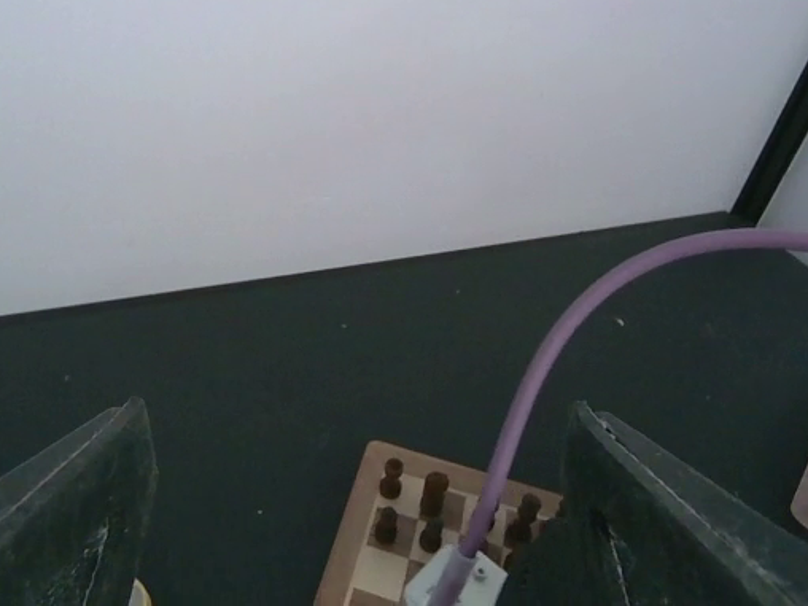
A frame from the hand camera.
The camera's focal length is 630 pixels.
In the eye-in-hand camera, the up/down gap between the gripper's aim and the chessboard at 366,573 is 12.3 inches down.
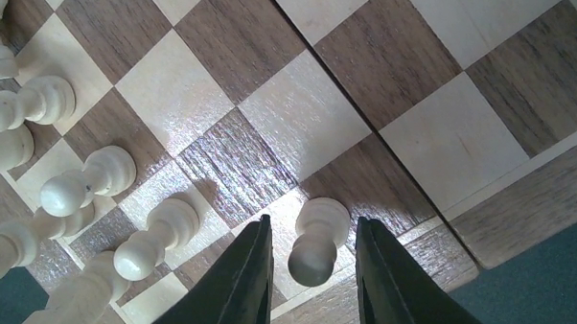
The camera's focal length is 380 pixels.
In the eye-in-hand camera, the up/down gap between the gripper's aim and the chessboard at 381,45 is 1.7 inches up.
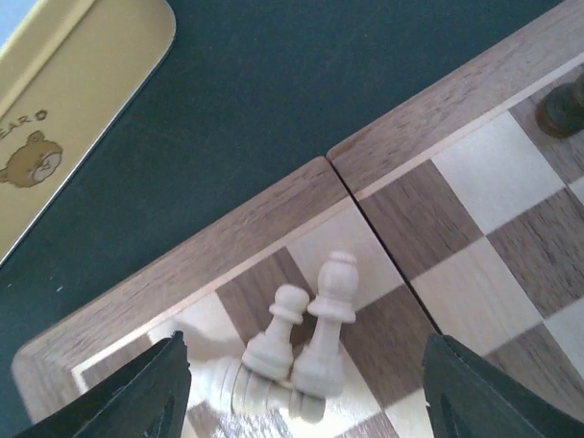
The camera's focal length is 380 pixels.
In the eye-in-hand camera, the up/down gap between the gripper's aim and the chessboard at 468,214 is 0.9 inches up.
